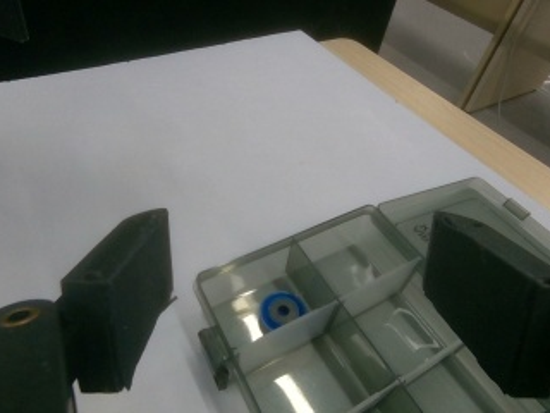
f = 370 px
| depth reading for pixel (188, 81) | 420mm. |
| est. distance pixel (54, 255) to pixel (356, 62) | 448mm. |
| pixel (263, 314) distance to camera | 229mm. |
| depth at pixel (76, 174) | 307mm. |
| pixel (193, 276) camera distance | 252mm. |
| camera range to pixel (157, 61) | 445mm. |
| pixel (54, 255)-to-pixel (356, 62) depth gap | 273mm. |
